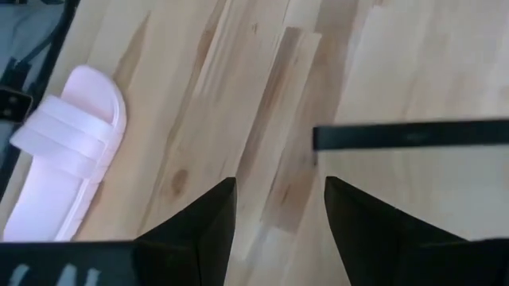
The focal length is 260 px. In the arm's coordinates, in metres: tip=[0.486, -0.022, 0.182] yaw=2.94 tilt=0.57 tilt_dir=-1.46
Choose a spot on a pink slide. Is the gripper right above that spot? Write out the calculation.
Pink slide: pixel (69, 134)
Spot straight below the gripper: (300, 189)
Gap right in the image ≈ -0.260 m
Gap up in the image ≈ 0.060 m
Image right, in the arm's axes = (cos(yaw), sin(yaw)) = (cos(2.94), sin(2.94)) = (-0.980, 0.200)
Image up, in the arm's axes = (-sin(yaw), cos(yaw)) = (-0.200, -0.980)
Move = gap right × image right + gap up × image up = -0.260 × (-0.980, 0.200) + 0.060 × (-0.200, -0.980) = (0.243, -0.111) m
Target = tip + move = (0.486, -0.022) + (0.243, -0.111) = (0.729, -0.133) m
Length of the move = √(0.243² + (-0.111)²) = 0.267 m
Lined up (within 0.02 m)? 0.267 ≥ 0.02, so no
